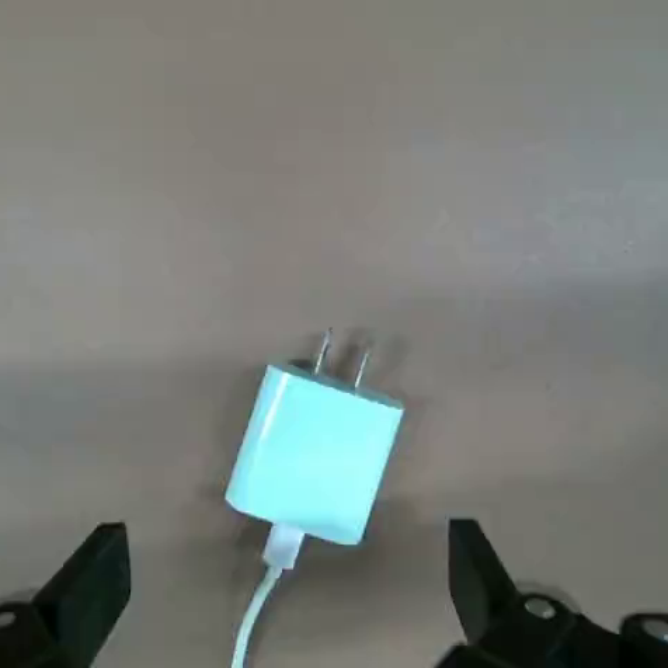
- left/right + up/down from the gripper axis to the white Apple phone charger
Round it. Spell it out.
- right by one centimetre, up by two centimetres
